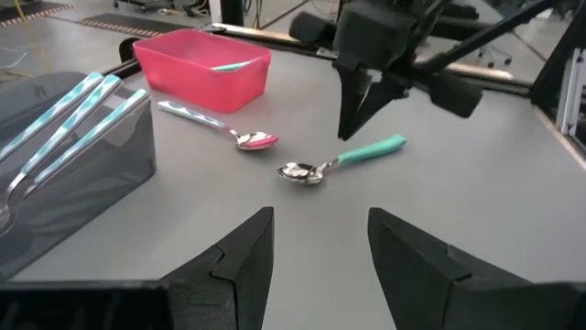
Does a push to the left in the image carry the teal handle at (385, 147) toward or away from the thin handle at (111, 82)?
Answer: toward
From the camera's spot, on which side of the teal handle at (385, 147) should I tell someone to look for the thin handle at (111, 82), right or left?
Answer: left
